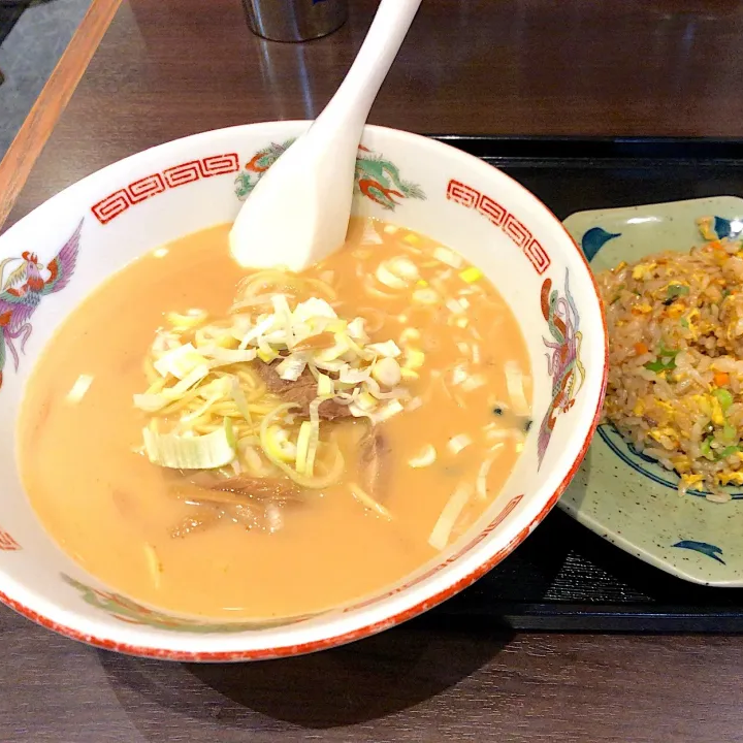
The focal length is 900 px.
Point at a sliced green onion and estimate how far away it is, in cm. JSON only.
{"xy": [191, 448], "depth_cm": 30.3}
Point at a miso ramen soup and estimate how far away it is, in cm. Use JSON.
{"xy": [275, 422], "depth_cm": 31.3}
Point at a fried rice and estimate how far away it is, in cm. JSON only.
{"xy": [727, 362], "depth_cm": 38.2}
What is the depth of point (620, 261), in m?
0.428
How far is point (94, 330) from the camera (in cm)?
34.3
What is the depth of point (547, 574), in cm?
32.9
